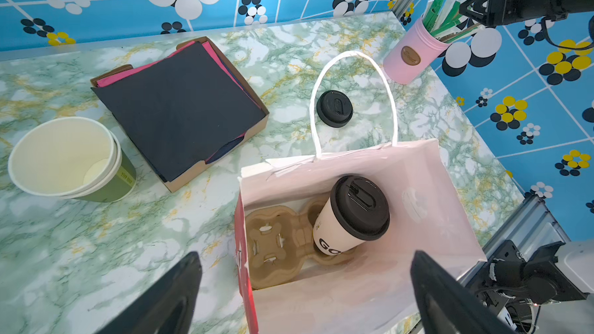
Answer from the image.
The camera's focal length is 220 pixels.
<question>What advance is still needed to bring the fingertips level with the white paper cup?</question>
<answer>12.5 centimetres</answer>
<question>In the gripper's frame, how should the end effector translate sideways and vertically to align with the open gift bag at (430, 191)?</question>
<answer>15.8 centimetres to the right / 9.1 centimetres down</answer>
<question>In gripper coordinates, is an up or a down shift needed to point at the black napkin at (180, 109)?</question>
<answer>down</answer>
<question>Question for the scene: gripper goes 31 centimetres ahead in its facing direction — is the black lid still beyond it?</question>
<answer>no</answer>
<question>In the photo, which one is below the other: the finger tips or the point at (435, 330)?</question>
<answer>the point at (435, 330)</answer>
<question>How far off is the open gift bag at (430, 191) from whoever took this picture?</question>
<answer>27.4 centimetres</answer>
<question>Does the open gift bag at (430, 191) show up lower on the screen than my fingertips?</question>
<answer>no</answer>
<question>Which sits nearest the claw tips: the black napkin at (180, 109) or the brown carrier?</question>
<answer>the brown carrier</answer>
